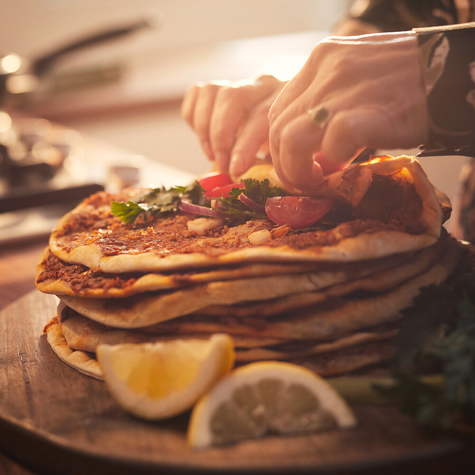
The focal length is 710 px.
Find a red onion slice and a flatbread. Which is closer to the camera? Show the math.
Red onion slice: pixel (198, 209), depth ≈ 43.1 cm
Flatbread: pixel (175, 248), depth ≈ 38.0 cm
Compare the depths: 38.0 < 43.1
Answer: flatbread
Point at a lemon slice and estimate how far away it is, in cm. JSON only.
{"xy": [267, 405], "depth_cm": 31.4}
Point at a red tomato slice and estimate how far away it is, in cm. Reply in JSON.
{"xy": [297, 210], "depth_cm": 38.6}
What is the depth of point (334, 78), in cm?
35.7
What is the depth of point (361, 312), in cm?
34.8
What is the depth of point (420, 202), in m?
0.377
